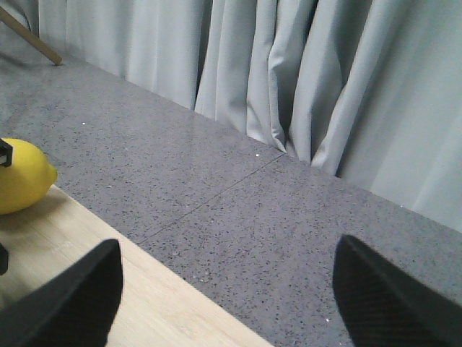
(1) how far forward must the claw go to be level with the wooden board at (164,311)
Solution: 4.2 inches.
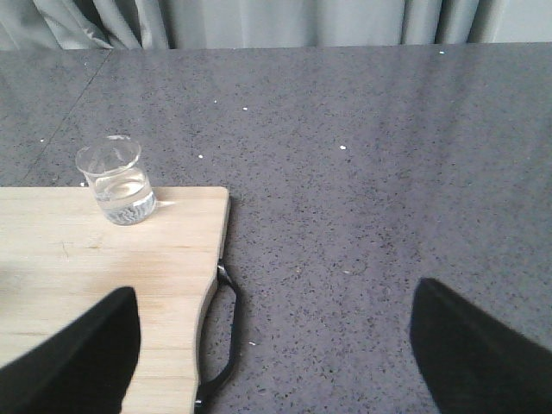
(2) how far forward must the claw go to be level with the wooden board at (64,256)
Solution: 8.1 inches.
